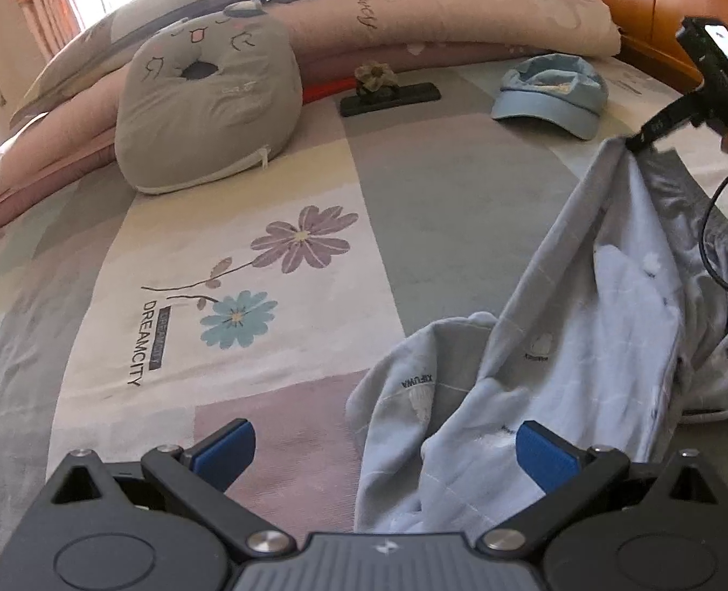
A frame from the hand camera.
What's the camera depth reading for the pale grey-blue garment near (596, 336)?
Approximately 8.9 inches

How far is the light blue cap near (552, 94) from me, looking through this camera?
Approximately 18.7 inches

Give the 3D distance separating the grey face cushion near (208, 110) and the bed sheet near (262, 266).
Approximately 11.4 inches

Pixel (205, 55) is how far from the camera?
Approximately 20.8 inches

Tell me the distance between the camera and the grey face cushion near (208, 110).
Approximately 19.6 inches

Now determine: pixel (660, 474) or the bed sheet near (262, 266), which is farther from the camera?
The bed sheet near (262, 266)

